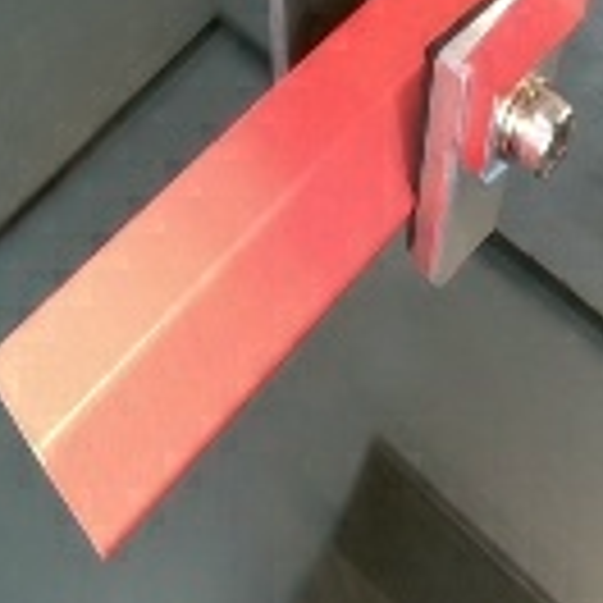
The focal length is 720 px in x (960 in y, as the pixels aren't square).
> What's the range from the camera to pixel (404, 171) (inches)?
~5.6in.
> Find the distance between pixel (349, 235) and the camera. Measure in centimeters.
~13.5cm.
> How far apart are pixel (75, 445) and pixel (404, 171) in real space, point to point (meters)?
~0.073m.
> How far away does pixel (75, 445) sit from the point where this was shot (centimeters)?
~11.0cm.
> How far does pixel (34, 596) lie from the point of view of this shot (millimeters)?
~294mm.
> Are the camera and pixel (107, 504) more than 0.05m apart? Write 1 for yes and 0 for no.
1
